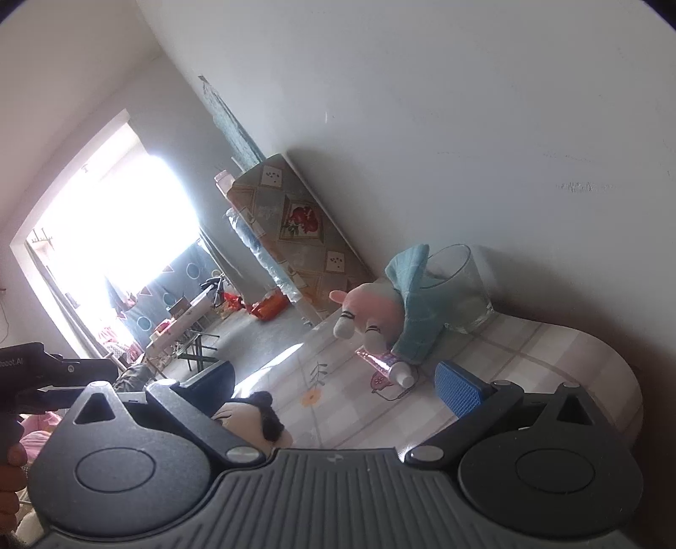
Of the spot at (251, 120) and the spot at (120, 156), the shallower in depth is the spot at (251, 120).
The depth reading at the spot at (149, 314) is 3.60 m.
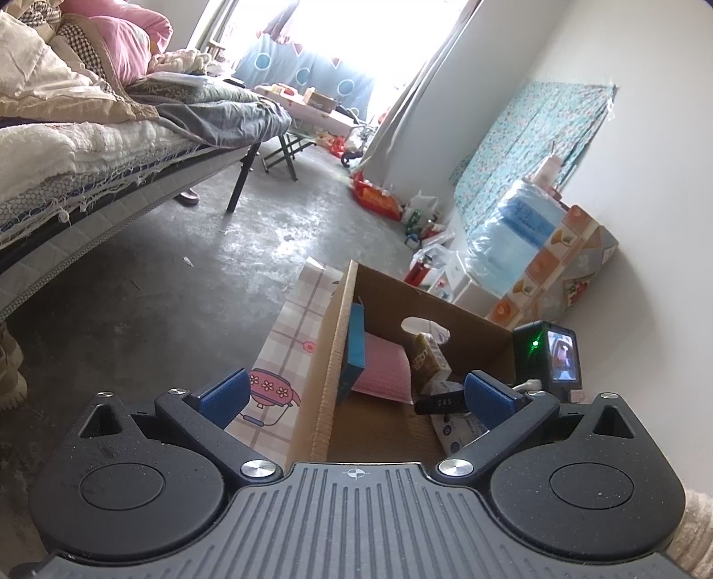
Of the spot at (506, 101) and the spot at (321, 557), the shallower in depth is the spot at (321, 557).
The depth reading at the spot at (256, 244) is 1.30 m.
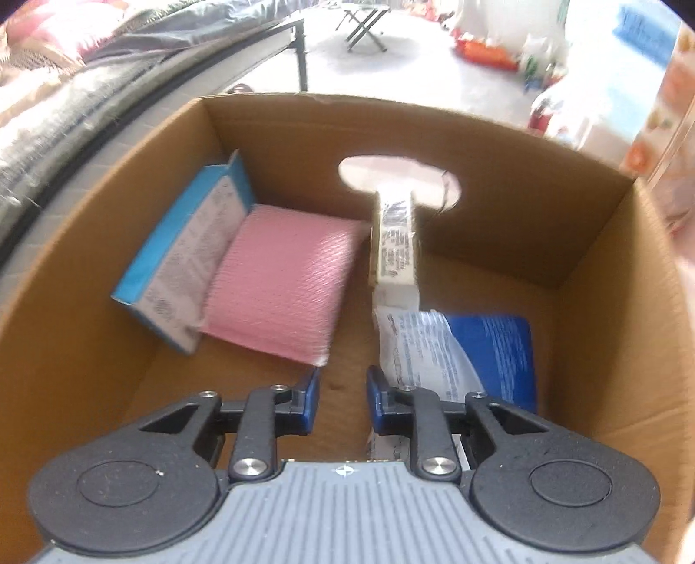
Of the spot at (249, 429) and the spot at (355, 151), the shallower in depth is the spot at (249, 429).
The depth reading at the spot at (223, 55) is 0.65 m.
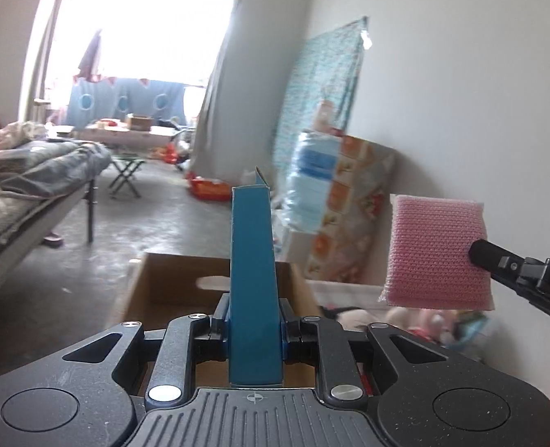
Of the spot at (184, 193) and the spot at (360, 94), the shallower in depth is the spot at (360, 94).
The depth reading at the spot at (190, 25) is 2.99 m.
